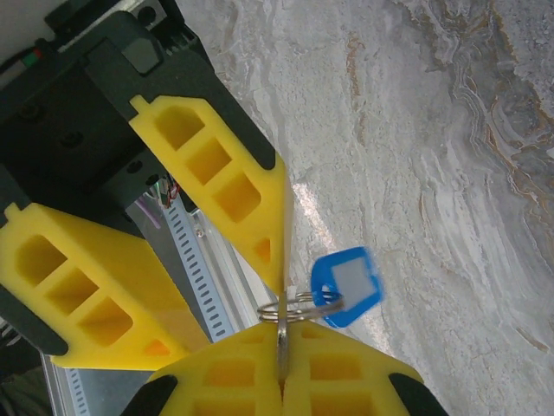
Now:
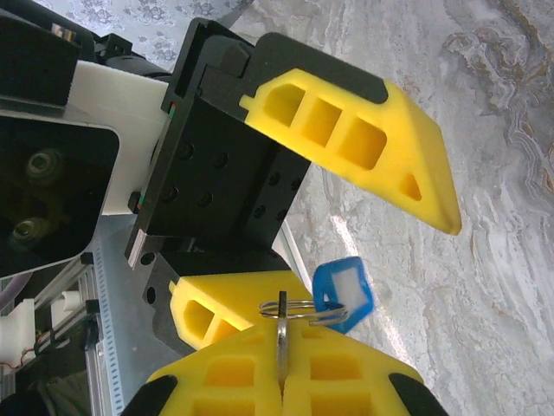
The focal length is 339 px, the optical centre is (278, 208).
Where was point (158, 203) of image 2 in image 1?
moved
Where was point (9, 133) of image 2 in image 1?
moved
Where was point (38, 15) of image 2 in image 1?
out of view
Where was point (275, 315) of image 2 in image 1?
moved
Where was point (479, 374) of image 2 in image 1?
[430, 333]
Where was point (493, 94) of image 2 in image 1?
[438, 48]
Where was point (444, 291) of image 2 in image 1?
[395, 255]
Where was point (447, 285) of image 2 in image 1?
[398, 248]
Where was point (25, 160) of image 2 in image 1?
moved
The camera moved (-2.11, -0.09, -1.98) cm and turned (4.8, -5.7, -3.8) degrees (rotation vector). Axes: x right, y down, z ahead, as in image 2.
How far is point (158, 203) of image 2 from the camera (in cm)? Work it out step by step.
Same point in image 1: it moved, so can't triangulate
Depth by eye ≈ 11.5 cm
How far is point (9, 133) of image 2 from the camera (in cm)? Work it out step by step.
Same point in image 1: it moved, so can't triangulate
Depth by eye ≈ 7.0 cm
